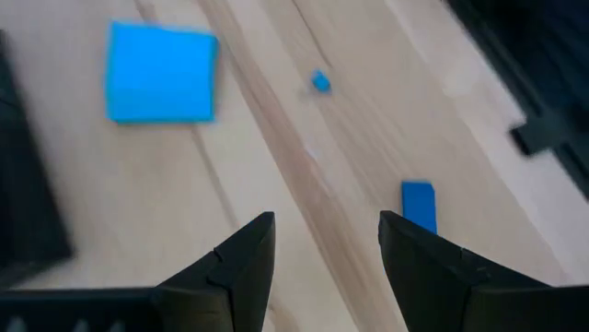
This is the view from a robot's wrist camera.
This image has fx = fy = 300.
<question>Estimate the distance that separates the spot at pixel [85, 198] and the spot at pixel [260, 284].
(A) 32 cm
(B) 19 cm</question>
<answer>B</answer>
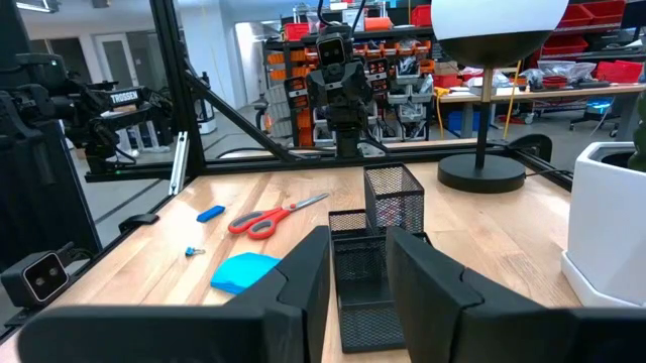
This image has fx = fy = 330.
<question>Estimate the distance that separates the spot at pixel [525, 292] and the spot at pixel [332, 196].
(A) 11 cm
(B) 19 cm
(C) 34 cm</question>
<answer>C</answer>
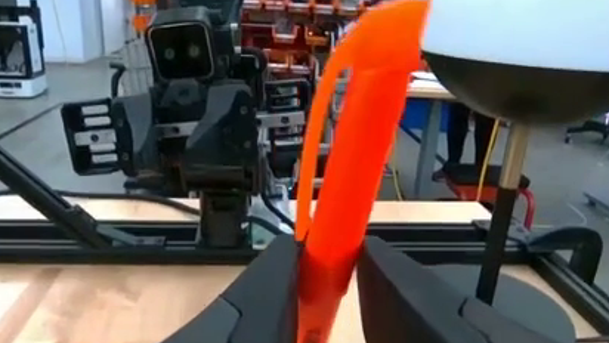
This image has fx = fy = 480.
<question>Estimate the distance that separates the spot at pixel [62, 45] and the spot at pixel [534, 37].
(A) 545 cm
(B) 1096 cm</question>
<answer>A</answer>
